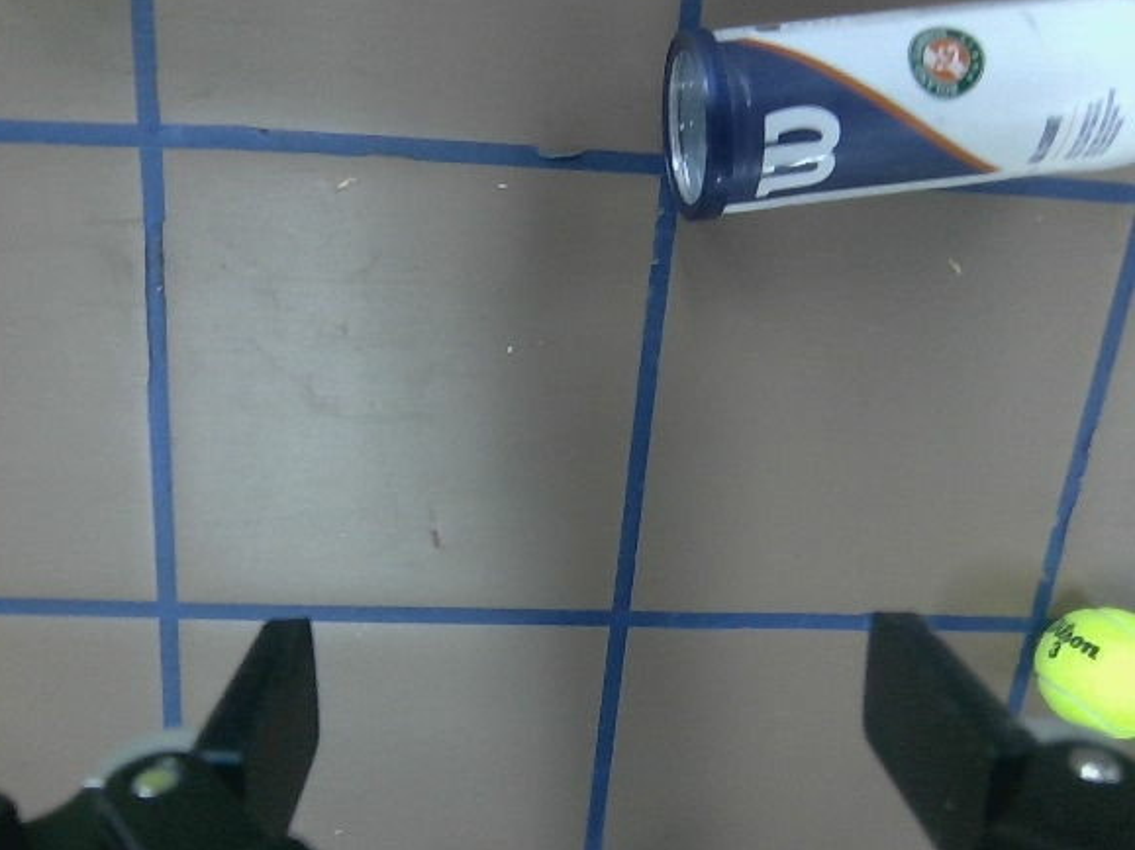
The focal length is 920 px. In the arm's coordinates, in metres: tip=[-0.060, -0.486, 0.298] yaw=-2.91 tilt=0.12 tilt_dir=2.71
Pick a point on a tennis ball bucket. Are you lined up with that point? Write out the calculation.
Tennis ball bucket: at (981, 91)
Going straight down, the gripper lands at: (503, 321)
Gap right in the picture: about 0.188 m
Gap up in the picture: about 0.101 m
Picture right, in the arm's axes = (cos(yaw), sin(yaw)) = (cos(-2.91), sin(-2.91)) = (-0.973, -0.230)
Picture up, in the arm's axes = (-sin(yaw), cos(yaw)) = (0.230, -0.973)
Move = gap right * picture right + gap up * picture up = 0.188 * (-0.973, -0.230) + 0.101 * (0.230, -0.973) = (-0.160, -0.142) m
Target = tip + move = (-0.060, -0.486) + (-0.160, -0.142) = (-0.220, -0.628) m
Length of the move = sqrt((-0.160)^2 + (-0.142)^2) = 0.214 m
Lined up (within 0.02 m)? 0.214 >= 0.02, so no
